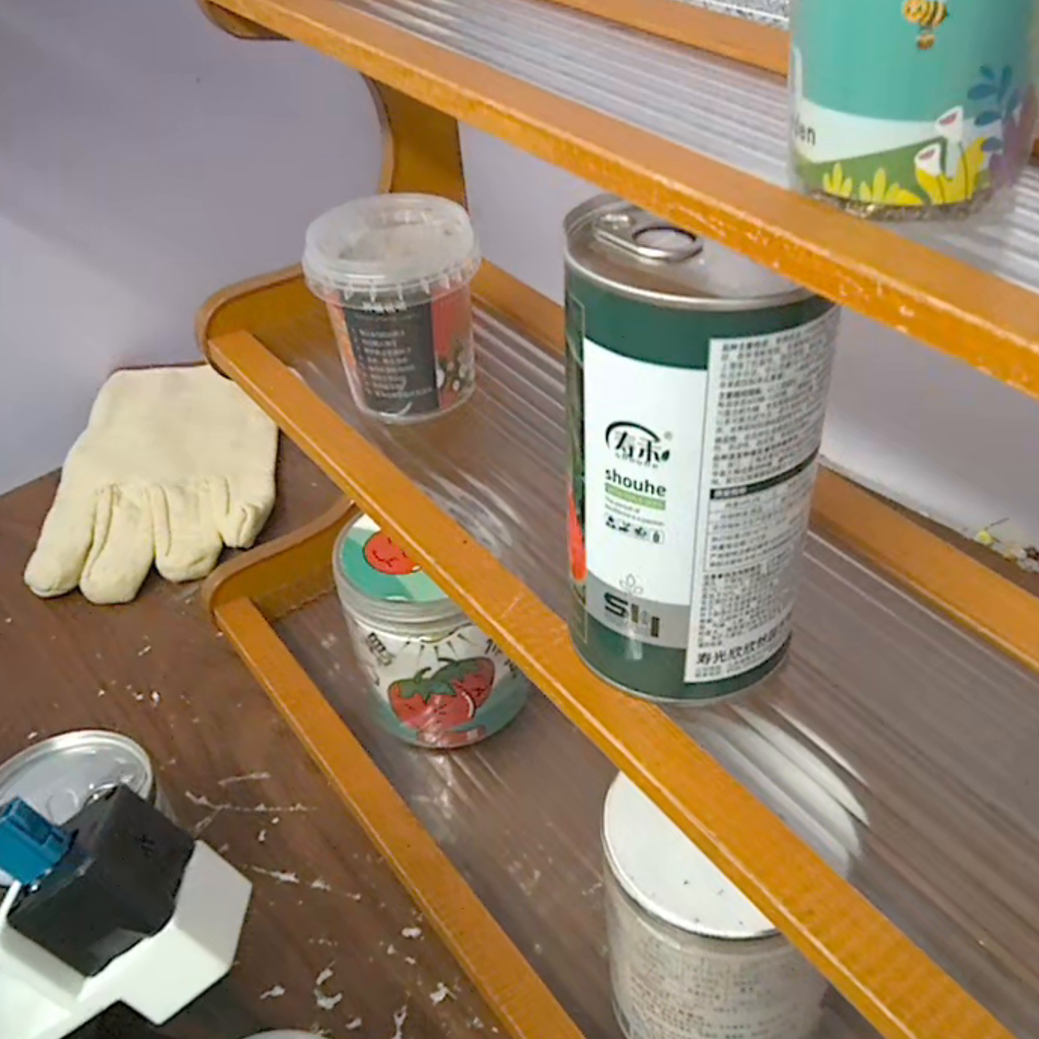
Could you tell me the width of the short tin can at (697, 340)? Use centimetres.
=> 6.5 centimetres
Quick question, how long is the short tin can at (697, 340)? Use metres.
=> 0.122 metres
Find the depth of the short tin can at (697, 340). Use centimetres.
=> 23.6 centimetres
